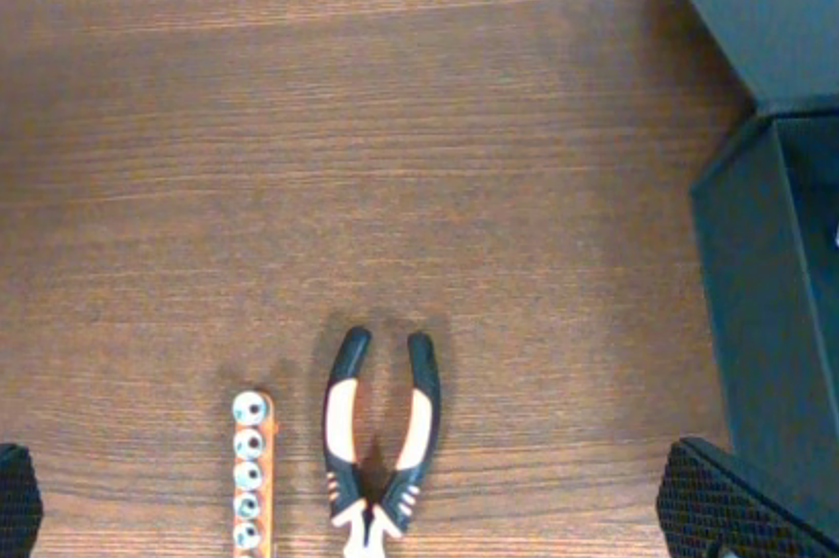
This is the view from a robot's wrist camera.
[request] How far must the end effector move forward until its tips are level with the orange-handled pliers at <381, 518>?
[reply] 13.9 cm
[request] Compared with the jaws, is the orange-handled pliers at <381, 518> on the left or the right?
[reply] Right
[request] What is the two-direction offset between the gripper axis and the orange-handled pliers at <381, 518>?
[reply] 1.3 cm right / 16.6 cm down
